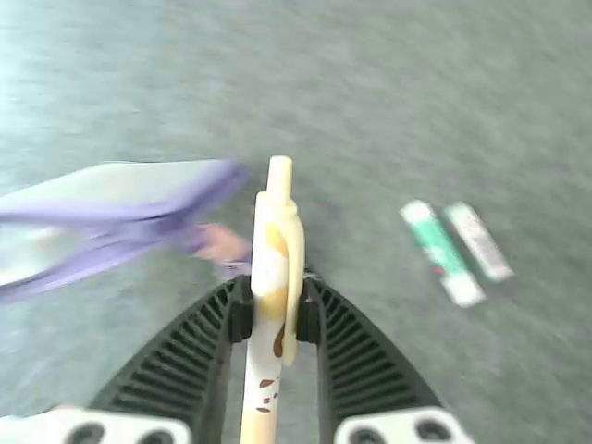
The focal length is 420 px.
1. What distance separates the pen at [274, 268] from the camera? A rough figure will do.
120 millimetres
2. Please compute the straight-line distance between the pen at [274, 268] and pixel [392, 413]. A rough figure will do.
52 millimetres
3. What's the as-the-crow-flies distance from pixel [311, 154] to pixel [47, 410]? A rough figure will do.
298 millimetres
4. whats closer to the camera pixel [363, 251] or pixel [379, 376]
pixel [379, 376]
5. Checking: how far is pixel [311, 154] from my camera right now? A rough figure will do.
359 millimetres
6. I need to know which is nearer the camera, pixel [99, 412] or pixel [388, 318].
pixel [99, 412]
